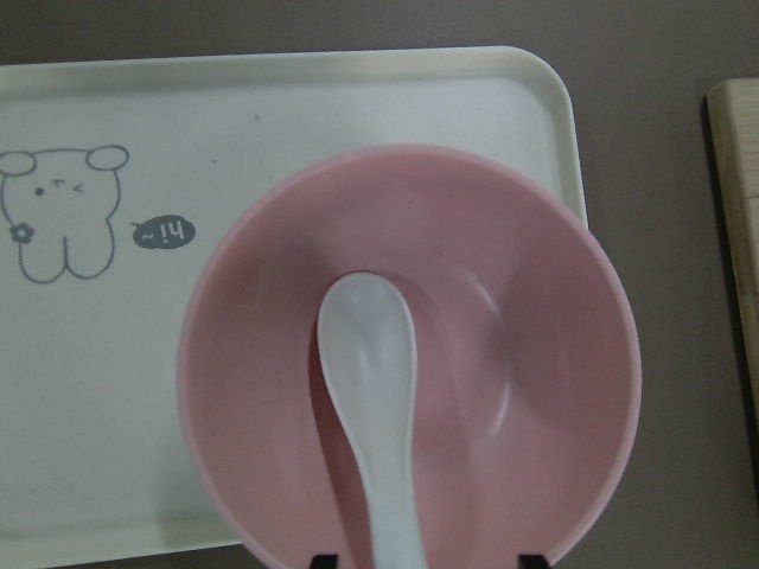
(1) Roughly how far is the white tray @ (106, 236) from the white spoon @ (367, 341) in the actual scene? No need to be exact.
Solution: 14 cm.
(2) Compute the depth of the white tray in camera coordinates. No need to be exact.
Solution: 26 cm.
